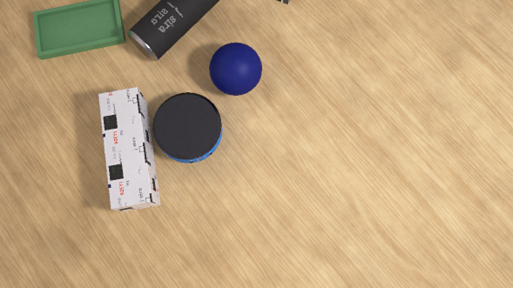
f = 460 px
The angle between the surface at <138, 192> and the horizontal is 0°.
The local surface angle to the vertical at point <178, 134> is 90°.
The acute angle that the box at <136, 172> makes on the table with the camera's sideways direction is 79°.
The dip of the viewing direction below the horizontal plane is 78°.
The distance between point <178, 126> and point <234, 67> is 0.10 m.
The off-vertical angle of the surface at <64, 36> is 90°.
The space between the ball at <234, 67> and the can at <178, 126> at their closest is 0.02 m.
